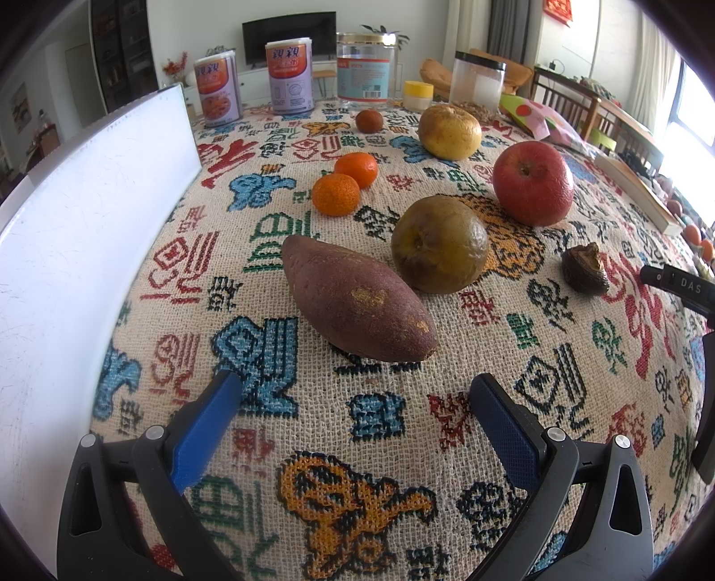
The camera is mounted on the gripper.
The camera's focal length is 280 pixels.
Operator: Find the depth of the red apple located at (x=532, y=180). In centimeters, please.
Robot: 15 cm
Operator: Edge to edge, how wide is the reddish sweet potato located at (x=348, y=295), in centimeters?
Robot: 4 cm
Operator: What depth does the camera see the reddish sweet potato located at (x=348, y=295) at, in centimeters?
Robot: 10 cm
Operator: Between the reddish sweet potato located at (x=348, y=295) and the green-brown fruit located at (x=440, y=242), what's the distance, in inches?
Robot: 2 in
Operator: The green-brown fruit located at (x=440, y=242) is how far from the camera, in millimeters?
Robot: 114 mm
